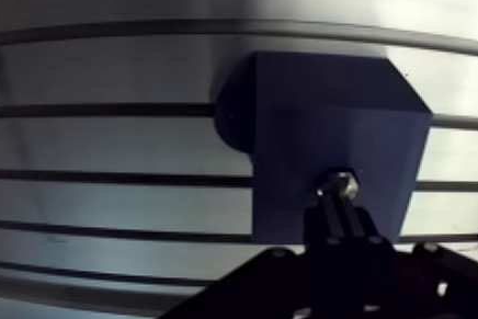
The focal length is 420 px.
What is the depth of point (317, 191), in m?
0.183
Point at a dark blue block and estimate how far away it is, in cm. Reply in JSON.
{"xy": [342, 115], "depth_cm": 16.6}
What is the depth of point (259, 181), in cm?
18.2
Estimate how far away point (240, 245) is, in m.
0.300
